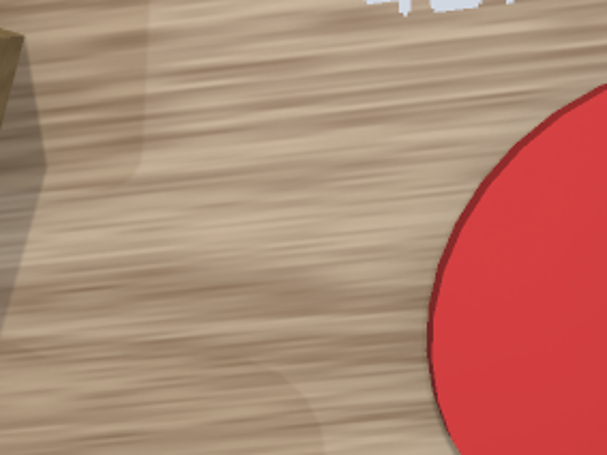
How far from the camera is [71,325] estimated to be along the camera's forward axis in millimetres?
152

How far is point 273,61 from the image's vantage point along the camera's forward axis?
14.7 centimetres

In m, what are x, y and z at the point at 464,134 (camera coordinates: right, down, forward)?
(0.025, -0.015, 0.153)

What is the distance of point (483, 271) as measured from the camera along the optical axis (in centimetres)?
15.4

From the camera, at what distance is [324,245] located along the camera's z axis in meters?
0.154

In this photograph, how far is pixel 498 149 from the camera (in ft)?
0.505

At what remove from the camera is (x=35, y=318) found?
0.151m

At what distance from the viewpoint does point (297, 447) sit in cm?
16.2

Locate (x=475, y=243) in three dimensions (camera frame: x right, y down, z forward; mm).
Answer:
(27, 3, 153)

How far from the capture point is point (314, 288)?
0.156 m

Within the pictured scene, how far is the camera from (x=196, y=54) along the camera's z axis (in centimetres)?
14.5
